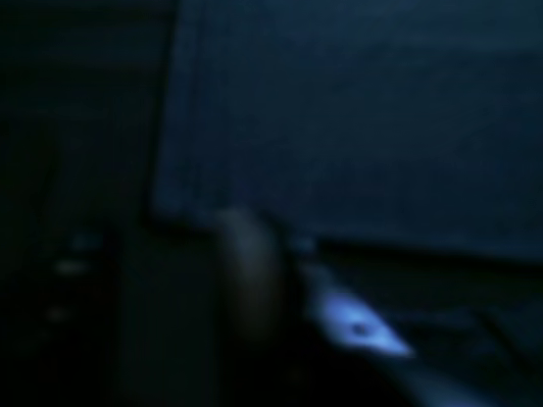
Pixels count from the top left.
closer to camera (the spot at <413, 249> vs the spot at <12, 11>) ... The spot at <413, 249>.
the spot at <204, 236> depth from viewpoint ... 23 cm.
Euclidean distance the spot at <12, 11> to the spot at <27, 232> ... 15 cm.
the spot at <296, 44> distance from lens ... 32 cm.
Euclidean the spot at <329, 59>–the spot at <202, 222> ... 13 cm.
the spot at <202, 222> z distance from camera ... 24 cm.
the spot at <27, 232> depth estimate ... 22 cm.
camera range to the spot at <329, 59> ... 31 cm.
